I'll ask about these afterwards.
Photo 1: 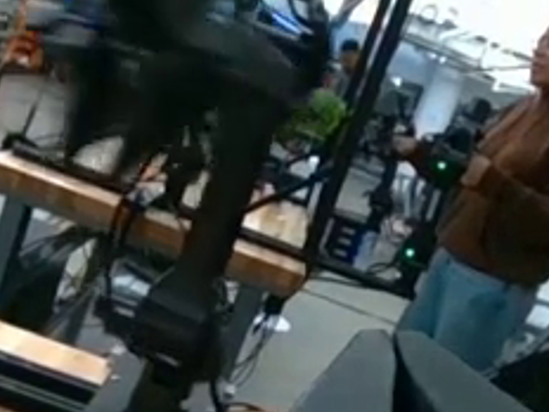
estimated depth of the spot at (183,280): 0.709 metres.
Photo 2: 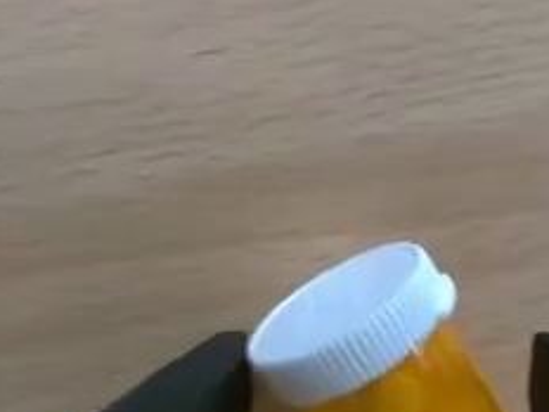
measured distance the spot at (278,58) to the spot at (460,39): 0.027 metres.
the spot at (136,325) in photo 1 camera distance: 0.736 metres.
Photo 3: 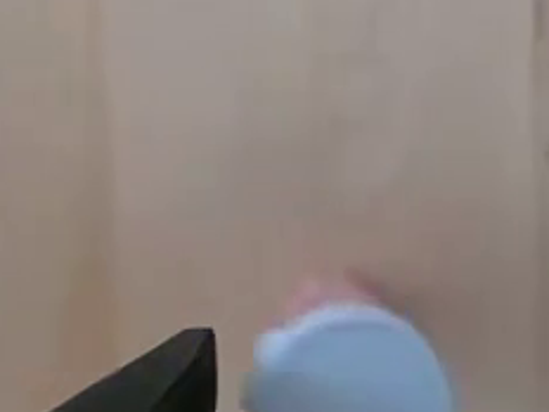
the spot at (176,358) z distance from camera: 0.093 metres.
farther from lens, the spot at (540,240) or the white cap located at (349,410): The spot at (540,240).
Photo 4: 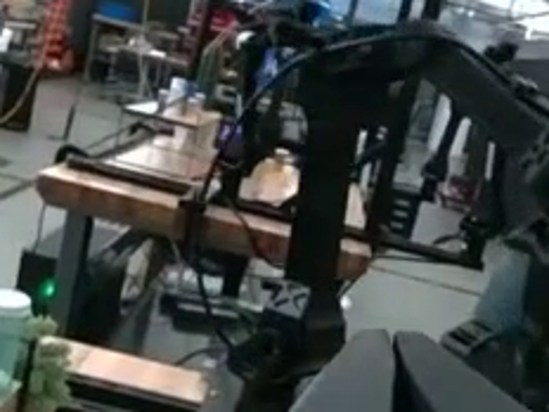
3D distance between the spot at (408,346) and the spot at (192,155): 2.181 metres.
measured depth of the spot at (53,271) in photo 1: 2.357 metres.
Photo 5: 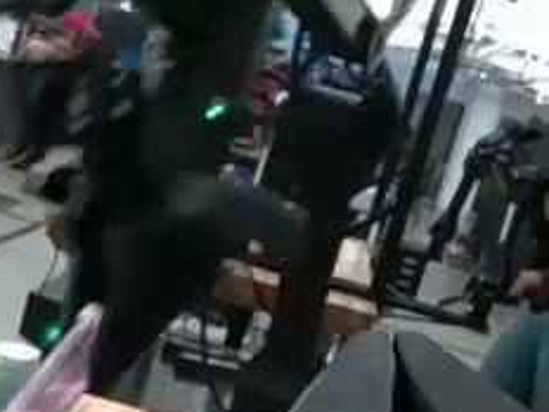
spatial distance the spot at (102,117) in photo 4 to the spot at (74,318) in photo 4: 3.561 metres.
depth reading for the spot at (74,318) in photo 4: 2.038 metres.
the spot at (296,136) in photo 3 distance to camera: 0.159 metres.
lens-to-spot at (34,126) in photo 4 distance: 5.522 metres.
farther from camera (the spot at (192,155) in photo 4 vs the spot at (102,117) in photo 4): The spot at (102,117) in photo 4.
